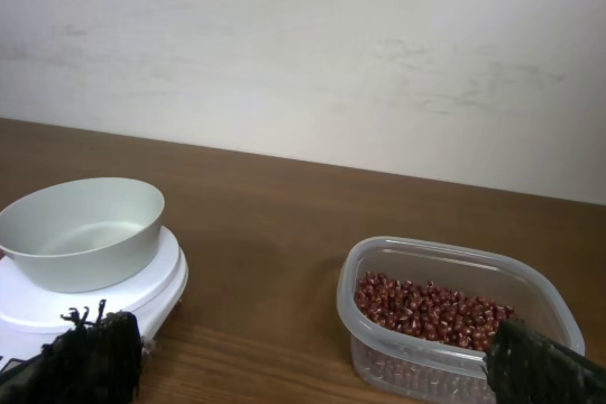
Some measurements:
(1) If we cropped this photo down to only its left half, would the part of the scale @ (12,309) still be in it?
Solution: Yes
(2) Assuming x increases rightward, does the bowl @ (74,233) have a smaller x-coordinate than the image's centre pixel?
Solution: Yes
